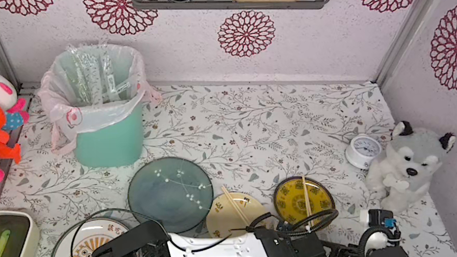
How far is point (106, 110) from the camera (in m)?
0.830
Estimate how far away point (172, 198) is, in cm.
99.0
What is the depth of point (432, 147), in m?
0.831
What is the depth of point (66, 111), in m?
0.825
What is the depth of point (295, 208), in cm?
96.4
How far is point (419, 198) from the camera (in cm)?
96.8
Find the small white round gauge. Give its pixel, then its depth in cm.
(363, 148), 103.1 cm
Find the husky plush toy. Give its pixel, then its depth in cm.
(401, 175), 86.1 cm
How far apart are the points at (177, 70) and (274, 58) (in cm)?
31.0
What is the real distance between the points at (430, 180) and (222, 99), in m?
0.590
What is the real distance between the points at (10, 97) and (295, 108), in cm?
81.1
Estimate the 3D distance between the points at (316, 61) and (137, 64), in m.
0.621
